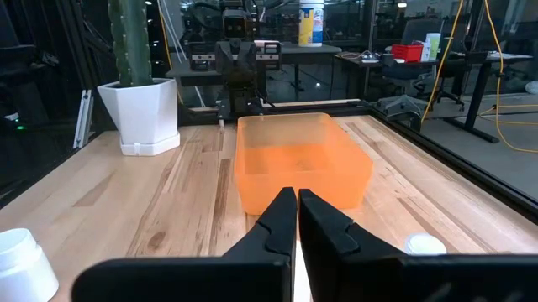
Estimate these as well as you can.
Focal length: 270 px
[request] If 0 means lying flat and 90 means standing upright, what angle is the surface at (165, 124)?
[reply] 83°
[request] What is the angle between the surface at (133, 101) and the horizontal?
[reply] 86°
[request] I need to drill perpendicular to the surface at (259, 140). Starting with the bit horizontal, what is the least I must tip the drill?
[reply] 3°
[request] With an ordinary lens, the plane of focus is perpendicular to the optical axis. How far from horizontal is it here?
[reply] 65°
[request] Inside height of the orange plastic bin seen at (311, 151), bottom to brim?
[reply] 66 millimeters
